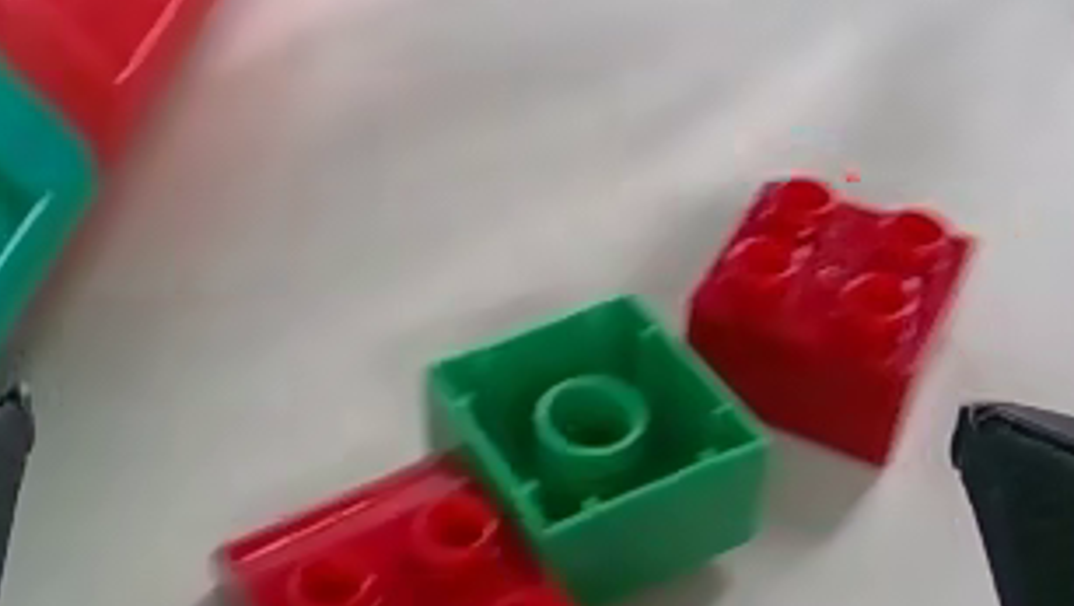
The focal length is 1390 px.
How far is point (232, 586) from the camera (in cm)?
16.6
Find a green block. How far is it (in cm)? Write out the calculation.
Position in the image: (596, 429)
Endpoints: (509, 336), (711, 559)
Size in the image = √((711 − 509)² + (559 − 336)²) = 301 px
True size ≈ 3.8 cm
Distance = focal length × true size ÷ size in the image = 1390 × 3.8 ÷ 301 = 17.5 cm
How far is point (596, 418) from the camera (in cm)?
17.7
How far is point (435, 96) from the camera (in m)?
0.256
